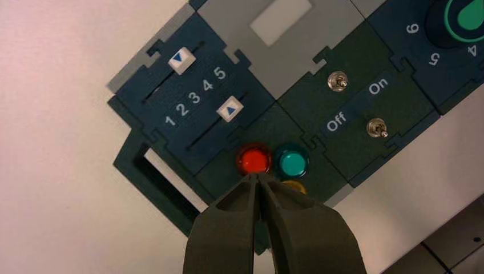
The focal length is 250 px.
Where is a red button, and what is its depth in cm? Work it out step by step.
Pixel: (254, 154)
Edge pixels: (237, 160), (270, 157)
Span in pixels = √((270 − 237)² + (160 − 157)²) = 33 px
Physical span ≈ 2.9 cm
Distance from the camera = focal length × physical span ÷ span in pixels = 250 × 2.9 ÷ 33 = 22.0 cm
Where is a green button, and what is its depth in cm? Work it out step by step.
Pixel: (291, 162)
Edge pixels: (279, 163), (306, 163)
Span in pixels = 306 − 279 = 27 px
Physical span ≈ 2.2 cm
Distance from the camera = focal length × physical span ÷ span in pixels = 250 × 2.2 ÷ 27 = 20.4 cm
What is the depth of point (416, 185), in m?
0.310
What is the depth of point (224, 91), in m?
0.210
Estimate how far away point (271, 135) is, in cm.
21.6
